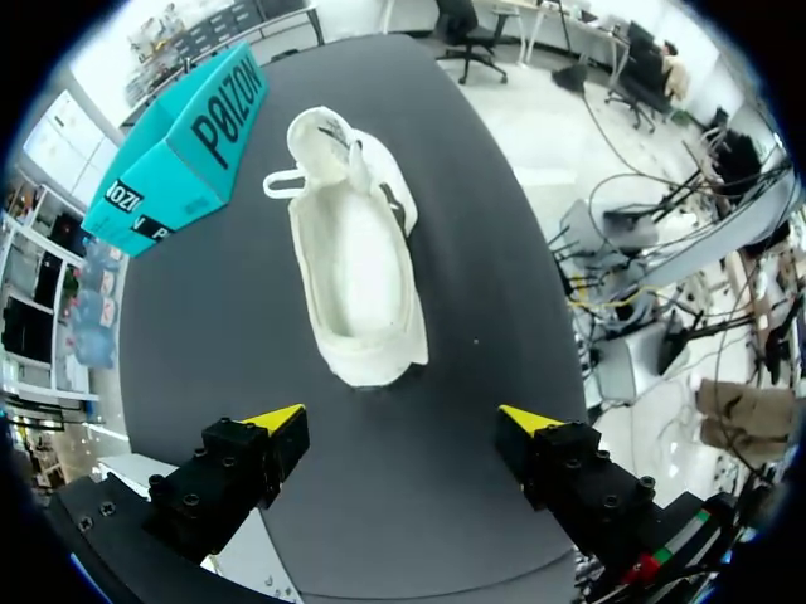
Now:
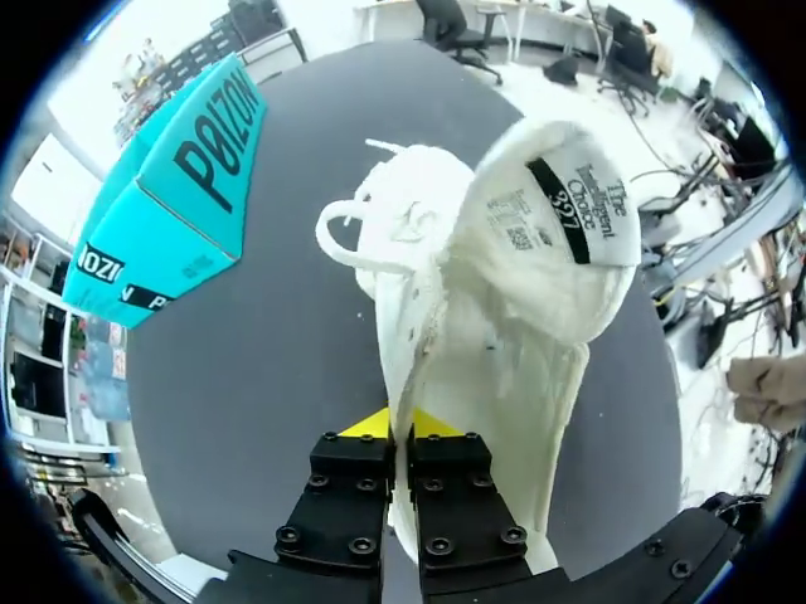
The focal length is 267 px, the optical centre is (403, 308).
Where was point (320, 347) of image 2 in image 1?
[269, 262]
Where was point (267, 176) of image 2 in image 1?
[258, 145]
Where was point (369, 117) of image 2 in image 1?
[343, 104]
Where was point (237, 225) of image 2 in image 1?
[230, 178]
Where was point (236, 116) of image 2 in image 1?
[240, 96]
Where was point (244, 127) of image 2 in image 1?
[246, 105]
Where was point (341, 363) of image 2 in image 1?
[280, 272]
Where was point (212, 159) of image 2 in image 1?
[217, 129]
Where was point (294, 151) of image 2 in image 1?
[281, 127]
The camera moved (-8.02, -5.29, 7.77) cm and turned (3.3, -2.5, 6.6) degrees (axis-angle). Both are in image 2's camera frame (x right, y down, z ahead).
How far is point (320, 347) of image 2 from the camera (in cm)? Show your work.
Match in image 1: (269, 262)
Lens distortion: too large to triangulate
Depth by eye ≈ 21.3 cm
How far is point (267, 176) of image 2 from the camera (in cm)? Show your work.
Match in image 1: (258, 145)
Lens distortion: too large to triangulate
Depth by eye ≈ 28.7 cm
